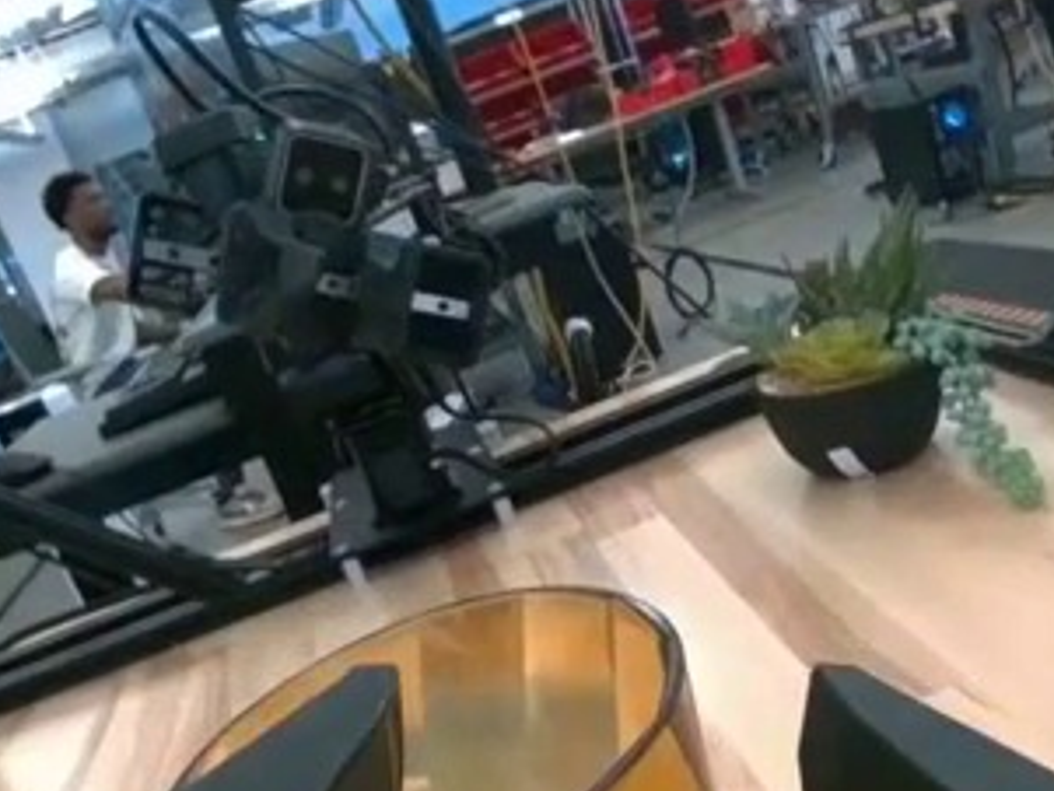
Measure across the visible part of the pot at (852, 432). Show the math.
Actual size ≈ 8.8 cm
Edge pixels: (770, 430), (938, 417)
Apparent size = √((938 - 770)² + (430 - 417)²) = 169 px
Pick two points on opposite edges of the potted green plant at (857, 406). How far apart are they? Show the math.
Actual size ≈ 11.1 cm
Edge pixels: (781, 442), (978, 351)
Apparent size = √((978 - 781)² + (442 - 351)²) = 217 px
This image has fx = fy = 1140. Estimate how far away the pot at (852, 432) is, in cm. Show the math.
Depth = focal length × actual size / apparent size = 1140 × 8.8 / 169 = 59.4 cm
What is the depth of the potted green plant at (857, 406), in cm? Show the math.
Depth = focal length × actual size / apparent size = 1140 × 11.1 / 217 = 58.3 cm
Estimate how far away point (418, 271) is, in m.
0.603
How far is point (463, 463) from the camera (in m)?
0.803
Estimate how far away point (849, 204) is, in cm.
479.8
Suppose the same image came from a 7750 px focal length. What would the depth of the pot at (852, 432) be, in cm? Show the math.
Depth = focal length × actual size / apparent size = 7750 × 8.8 / 169 = 403.6 cm
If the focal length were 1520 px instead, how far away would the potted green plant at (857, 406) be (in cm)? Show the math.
Depth = focal length × actual size / apparent size = 1520 × 11.1 / 217 = 77.8 cm
